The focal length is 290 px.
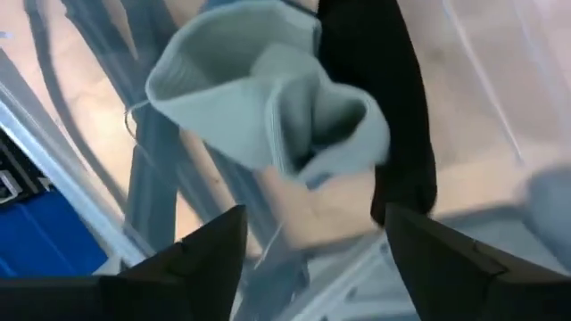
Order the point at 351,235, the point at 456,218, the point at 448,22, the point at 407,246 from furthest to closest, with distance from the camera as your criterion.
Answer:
1. the point at 351,235
2. the point at 456,218
3. the point at 448,22
4. the point at 407,246

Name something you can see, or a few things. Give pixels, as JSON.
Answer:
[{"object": "black cloth", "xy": [392, 106]}, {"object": "pale blue-grey cloth", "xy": [267, 116]}]

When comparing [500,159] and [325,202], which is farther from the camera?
[325,202]

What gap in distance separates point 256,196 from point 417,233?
0.782ft

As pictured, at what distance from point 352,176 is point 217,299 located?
20.8cm

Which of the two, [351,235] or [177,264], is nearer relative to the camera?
[177,264]

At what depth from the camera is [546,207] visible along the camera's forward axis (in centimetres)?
22.2

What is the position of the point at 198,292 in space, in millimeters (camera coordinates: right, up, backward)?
(-20, -29, -65)

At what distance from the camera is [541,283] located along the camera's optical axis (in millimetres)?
48

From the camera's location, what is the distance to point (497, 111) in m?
0.209

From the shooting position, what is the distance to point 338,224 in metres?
0.293

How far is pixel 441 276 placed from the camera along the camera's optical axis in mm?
73

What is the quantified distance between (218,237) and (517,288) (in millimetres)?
65

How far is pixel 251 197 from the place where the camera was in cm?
31.0

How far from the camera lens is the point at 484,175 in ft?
0.750

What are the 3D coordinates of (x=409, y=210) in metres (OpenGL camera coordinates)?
(0.041, -0.016, -0.097)

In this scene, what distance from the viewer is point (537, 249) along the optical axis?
0.779 feet

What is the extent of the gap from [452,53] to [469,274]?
0.191m
